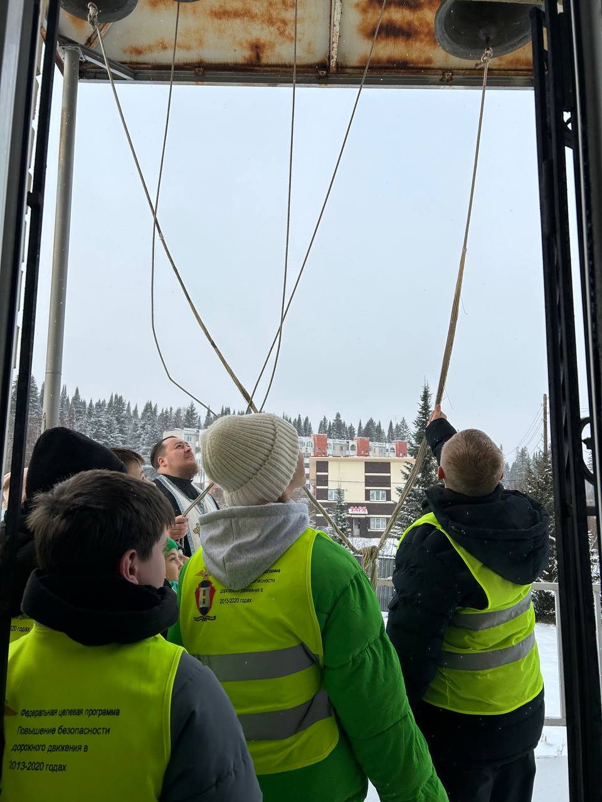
[request] depth from camera for the black puffer jacket located at x=454, y=587
[reply] I'd say 2.6 metres.
[request] Need to know how long the black puffer jacket located at x=454, y=587 is before moving on.
[reply] It comes to about 0.9 metres.
